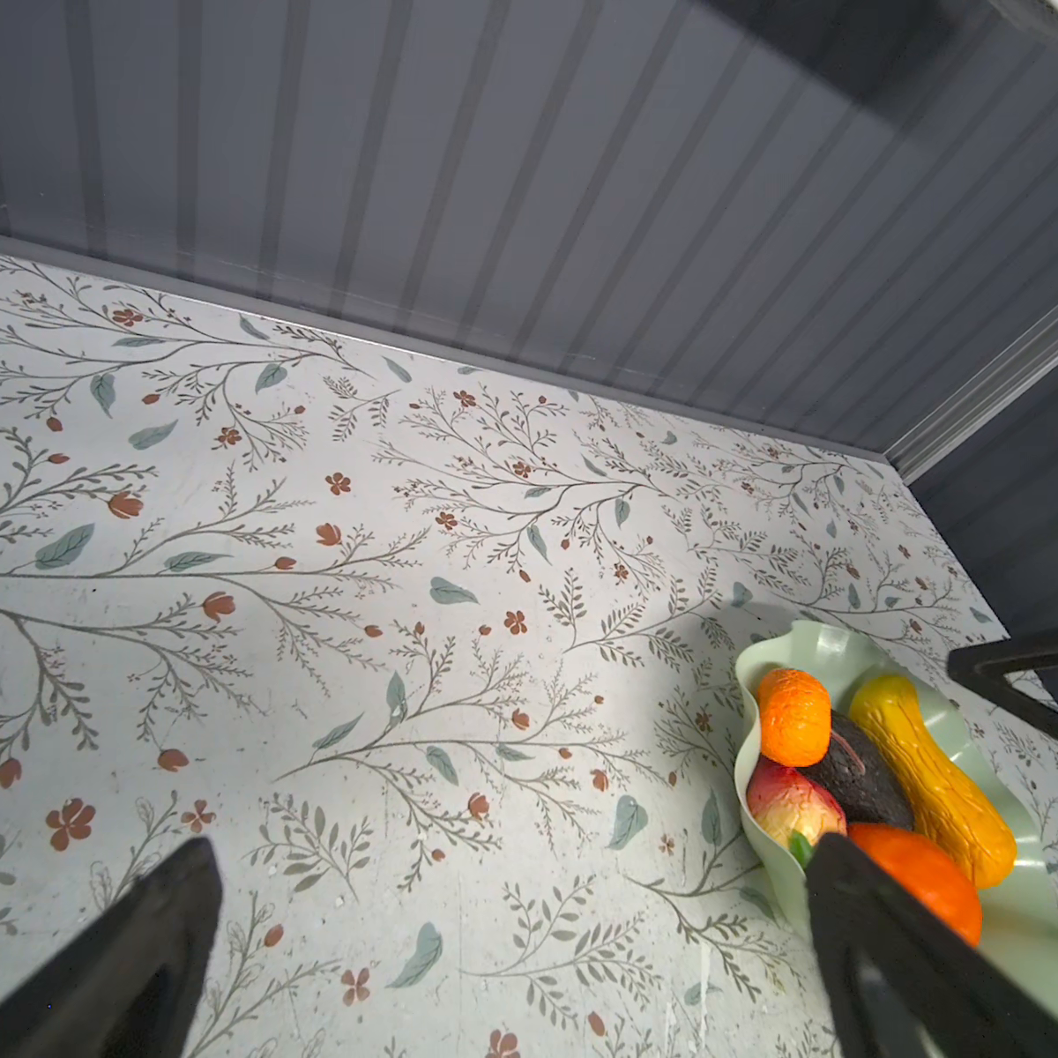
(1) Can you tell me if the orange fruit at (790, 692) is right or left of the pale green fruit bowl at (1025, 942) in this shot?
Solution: left
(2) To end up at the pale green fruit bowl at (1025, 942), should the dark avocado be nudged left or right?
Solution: right
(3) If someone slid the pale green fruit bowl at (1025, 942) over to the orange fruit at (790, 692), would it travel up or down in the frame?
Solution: up
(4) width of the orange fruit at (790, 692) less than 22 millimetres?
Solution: no
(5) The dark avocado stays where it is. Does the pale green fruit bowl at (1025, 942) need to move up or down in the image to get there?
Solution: up
